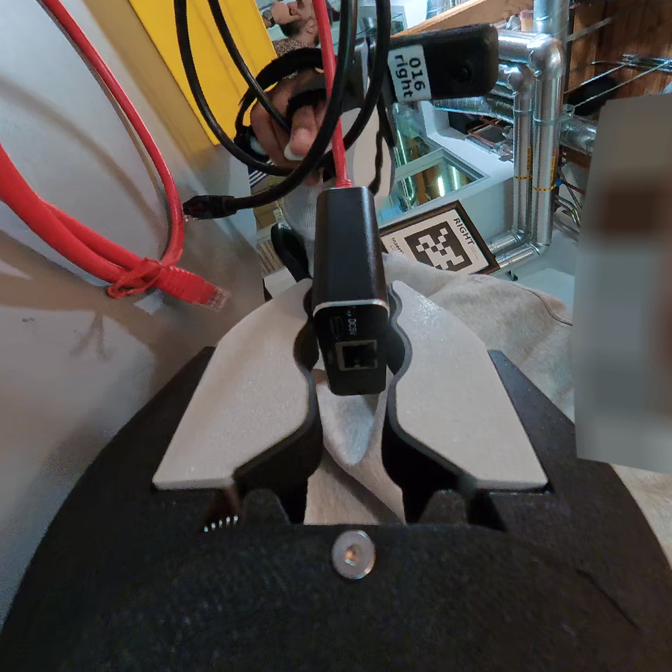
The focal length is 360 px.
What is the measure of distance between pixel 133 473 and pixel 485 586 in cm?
5.9

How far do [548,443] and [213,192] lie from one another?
325mm

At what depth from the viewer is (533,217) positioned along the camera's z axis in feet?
9.694

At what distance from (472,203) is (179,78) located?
11.124 ft

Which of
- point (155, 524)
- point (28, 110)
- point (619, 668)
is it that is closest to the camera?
point (619, 668)

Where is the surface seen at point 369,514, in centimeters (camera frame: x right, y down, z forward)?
(3.1, 14.8, 31.9)

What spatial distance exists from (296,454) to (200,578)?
0.025m

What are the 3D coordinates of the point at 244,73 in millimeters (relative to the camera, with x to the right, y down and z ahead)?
(-50, -149, 196)

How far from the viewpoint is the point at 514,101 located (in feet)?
8.033

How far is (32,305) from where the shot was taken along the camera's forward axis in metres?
0.099

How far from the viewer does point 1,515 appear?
76 millimetres

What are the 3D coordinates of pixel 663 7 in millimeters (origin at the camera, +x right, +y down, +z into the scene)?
(2217, -2220, 2107)

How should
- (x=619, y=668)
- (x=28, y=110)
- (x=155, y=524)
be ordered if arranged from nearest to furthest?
(x=619, y=668), (x=155, y=524), (x=28, y=110)

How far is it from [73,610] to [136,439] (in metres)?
0.027

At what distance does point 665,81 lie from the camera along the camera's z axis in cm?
229.1

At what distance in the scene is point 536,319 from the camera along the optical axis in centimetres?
39.5

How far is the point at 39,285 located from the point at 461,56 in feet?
0.940

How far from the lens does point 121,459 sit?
72mm

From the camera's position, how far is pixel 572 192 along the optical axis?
9.784 ft

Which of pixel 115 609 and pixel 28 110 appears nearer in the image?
pixel 115 609

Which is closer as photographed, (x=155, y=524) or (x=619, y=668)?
(x=619, y=668)

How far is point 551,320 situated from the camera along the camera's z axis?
39.5 cm

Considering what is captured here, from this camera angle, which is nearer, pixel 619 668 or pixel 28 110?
pixel 619 668
